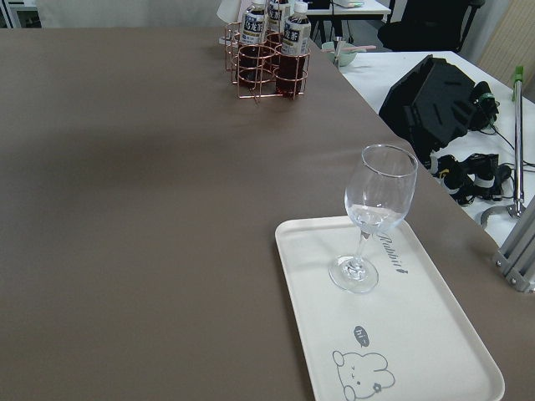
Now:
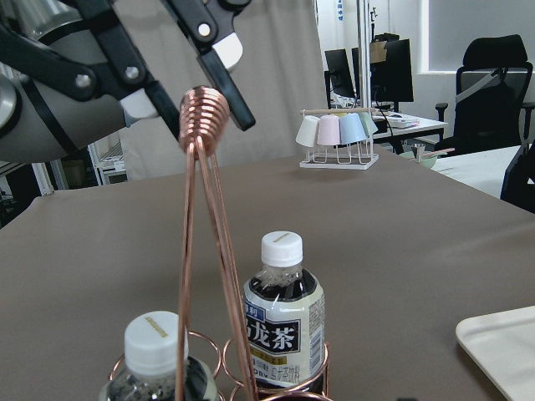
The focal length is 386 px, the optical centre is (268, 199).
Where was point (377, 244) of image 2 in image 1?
[255, 144]
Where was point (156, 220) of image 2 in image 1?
[57, 85]
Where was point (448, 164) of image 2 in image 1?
[367, 61]
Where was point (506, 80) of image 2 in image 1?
out of view
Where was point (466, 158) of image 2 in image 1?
[387, 57]
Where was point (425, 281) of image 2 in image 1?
[277, 184]
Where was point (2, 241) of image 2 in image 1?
out of view
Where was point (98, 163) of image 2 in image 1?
out of view
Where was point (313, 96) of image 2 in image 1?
out of view
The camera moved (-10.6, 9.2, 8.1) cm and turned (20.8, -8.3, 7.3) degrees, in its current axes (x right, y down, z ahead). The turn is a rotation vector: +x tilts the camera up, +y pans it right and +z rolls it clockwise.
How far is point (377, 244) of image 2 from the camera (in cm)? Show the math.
Same point in image 1: (255, 144)
Lens distortion: small
Corrected for the turn = (255, 144) rotated by (-20.8, 8.3, -7.3) degrees = (314, 284)
Shift in x = 314 − 377 = -63 px
Pixels from centre = 314 − 268 = 46 px
Depth = (focal length × move right − pixels from centre × move ahead) / shift = (386 × (-10.6) − 46 × 8.1) / (-63) = (-4091.6 − 372.6) / (-63) = -4464.2 / (-63) = 70.9 cm
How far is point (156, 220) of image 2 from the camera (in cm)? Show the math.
Same point in image 1: (57, 85)
Lens distortion: small
Corrected for the turn = (57, 85) rotated by (-20.8, 8.3, -7.3) degrees = (126, 252)
Shift in y = 252 − 220 = 32 px
Pixels from centre = 252 − 199 = 53 px
Depth = (focal length × move down − pixels from centre × move ahead) / shift = (386 × 9.2 − 53 × 8.1) / 32 = (3551.2 − 429.3) / 32 = 3121.9 / 32 = 97.6 cm
